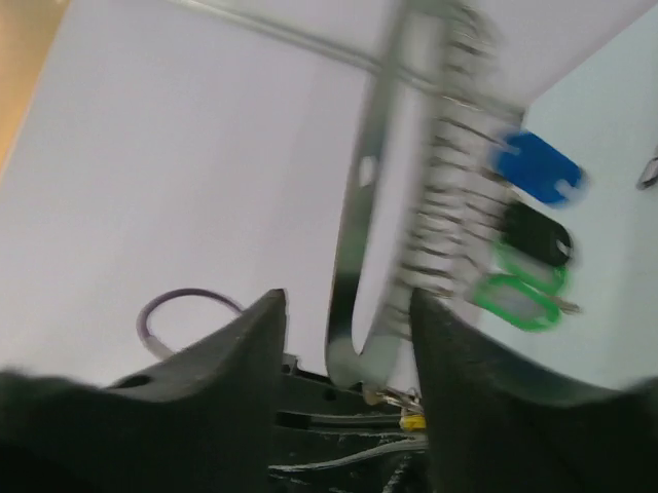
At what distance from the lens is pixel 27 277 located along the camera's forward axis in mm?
817

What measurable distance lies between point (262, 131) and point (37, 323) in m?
0.54

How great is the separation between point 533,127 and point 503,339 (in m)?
0.42

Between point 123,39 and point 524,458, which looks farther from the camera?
point 123,39

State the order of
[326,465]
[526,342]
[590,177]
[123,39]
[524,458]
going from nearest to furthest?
[524,458] < [326,465] < [590,177] < [526,342] < [123,39]

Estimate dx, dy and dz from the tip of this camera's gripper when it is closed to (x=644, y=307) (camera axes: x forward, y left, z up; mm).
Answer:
(310, -335, -49)

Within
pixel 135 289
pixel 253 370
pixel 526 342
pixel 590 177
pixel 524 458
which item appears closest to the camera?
pixel 524 458

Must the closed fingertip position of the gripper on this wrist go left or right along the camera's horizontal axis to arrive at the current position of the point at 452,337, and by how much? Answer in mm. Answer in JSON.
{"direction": "right", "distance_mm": 21}

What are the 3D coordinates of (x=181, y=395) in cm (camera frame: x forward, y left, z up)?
(6.3, 2.1, -2.1)

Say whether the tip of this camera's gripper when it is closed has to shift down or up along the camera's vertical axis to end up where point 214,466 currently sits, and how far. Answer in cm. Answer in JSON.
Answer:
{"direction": "down", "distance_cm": 1.7}

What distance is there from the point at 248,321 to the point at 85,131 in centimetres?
90.2

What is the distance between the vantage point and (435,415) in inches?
4.07

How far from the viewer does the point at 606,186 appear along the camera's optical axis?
22.92 inches

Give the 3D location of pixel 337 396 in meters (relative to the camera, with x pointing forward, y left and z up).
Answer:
(0.229, -0.005, -0.078)

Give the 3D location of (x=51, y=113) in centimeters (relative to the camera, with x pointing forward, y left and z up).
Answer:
(85.9, 52.5, 25.2)

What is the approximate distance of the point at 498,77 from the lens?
855 millimetres

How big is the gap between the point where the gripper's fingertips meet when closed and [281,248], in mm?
731

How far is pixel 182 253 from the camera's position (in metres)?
0.85

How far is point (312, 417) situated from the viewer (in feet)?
0.75

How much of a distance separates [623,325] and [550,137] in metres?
0.41

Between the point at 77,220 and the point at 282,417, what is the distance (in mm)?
759

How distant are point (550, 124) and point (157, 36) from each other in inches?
30.76

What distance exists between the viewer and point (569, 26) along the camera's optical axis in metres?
0.68

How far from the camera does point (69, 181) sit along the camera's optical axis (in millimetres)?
846

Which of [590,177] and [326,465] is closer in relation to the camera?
[326,465]

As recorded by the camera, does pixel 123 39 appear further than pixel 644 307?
Yes

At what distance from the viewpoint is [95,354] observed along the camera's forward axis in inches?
32.00
